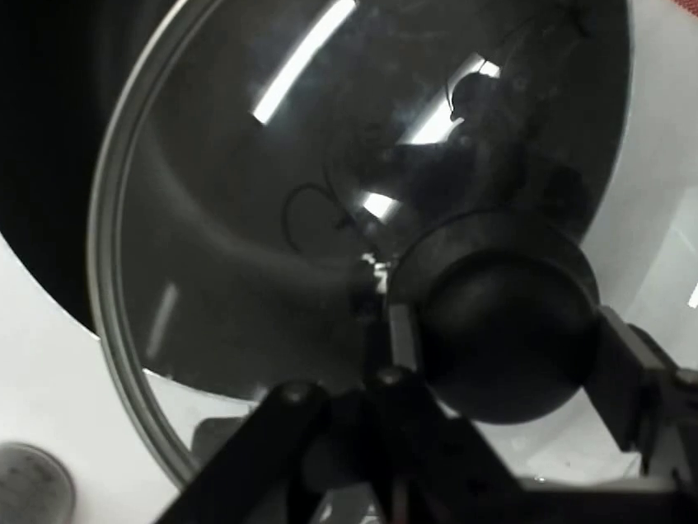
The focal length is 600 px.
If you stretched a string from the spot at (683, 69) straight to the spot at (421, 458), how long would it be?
About 28.2 centimeters.
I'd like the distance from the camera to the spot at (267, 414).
About 11.2 centimeters.
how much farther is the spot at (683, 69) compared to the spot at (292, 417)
About 18.3 centimeters.
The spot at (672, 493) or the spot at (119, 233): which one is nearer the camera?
The spot at (672, 493).
